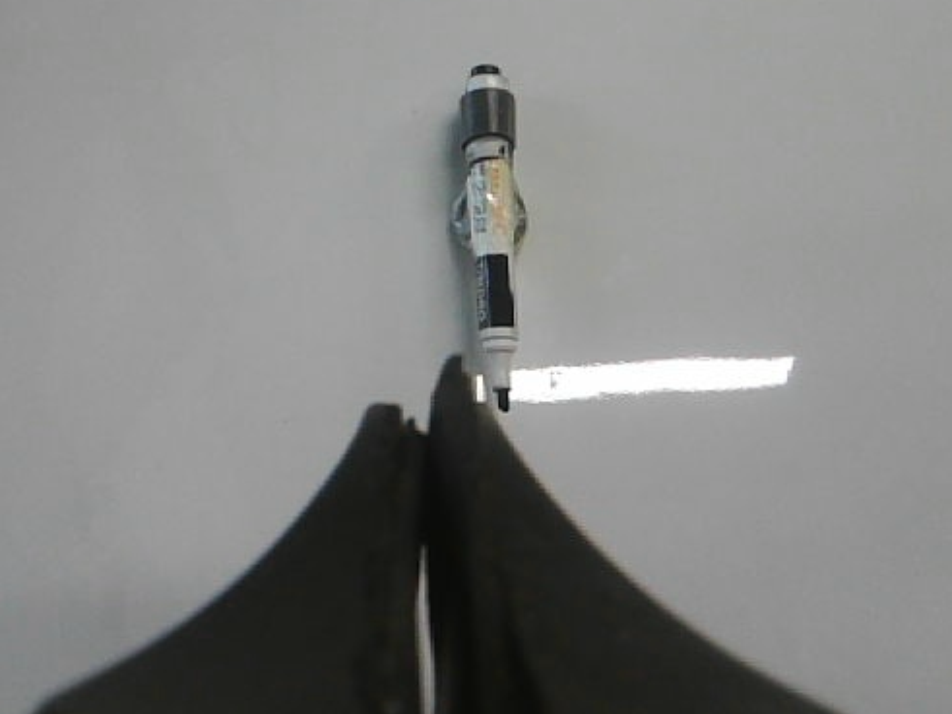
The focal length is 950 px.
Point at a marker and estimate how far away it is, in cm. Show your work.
Location: (489, 214)
Edge pixels: (489, 64), (489, 394)
Size in the image = 394 - 64 = 330 px
Real size ~ 12.6 cm
Depth = focal length * real size / size in the image = 950 * 12.6 / 330 = 36.3 cm
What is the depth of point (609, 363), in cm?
37.1
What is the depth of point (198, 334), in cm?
37.1
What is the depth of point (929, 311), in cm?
37.6
